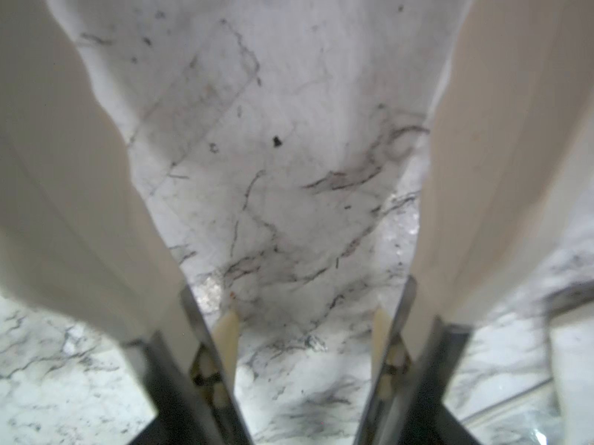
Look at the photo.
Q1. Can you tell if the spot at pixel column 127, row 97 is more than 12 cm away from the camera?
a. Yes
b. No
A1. b

